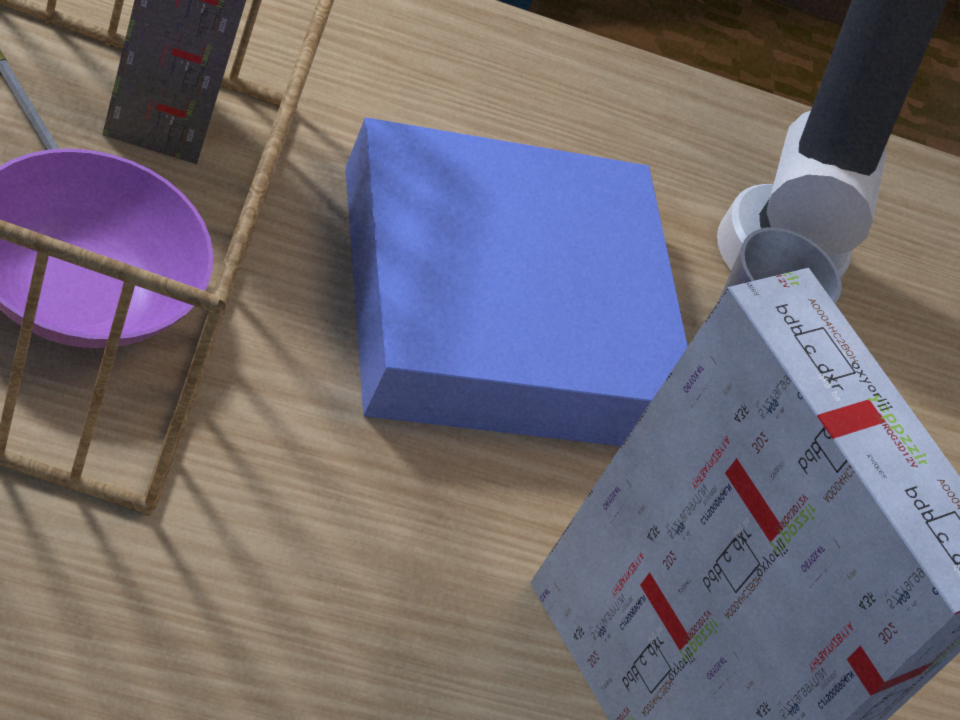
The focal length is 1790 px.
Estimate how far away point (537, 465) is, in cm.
121.5
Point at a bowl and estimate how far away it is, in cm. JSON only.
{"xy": [105, 224], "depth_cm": 120.4}
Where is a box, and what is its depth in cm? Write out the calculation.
Position in the image: (507, 285)
Edge pixels: (352, 265), (678, 303)
Apparent span = sqrt((678 - 352)^2 + (303 - 265)^2) = 328 px
Physical span: about 23.3 cm
Distance from the camera = focal length * physical span / apparent span = 1790 * 23.3 / 328 = 127.2 cm
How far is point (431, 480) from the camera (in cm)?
117.8
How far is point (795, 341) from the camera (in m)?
0.922
